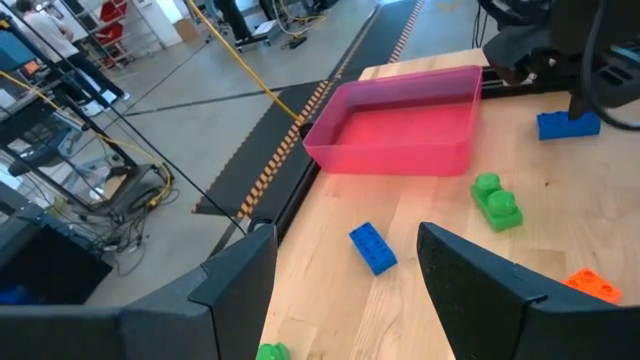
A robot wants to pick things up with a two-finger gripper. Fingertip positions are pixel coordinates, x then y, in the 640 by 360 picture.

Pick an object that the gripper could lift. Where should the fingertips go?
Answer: [[354, 261], [391, 238]]

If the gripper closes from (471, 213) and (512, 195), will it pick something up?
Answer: Yes

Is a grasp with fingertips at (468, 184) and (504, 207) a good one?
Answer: No

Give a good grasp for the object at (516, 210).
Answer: [[464, 203], [507, 187]]

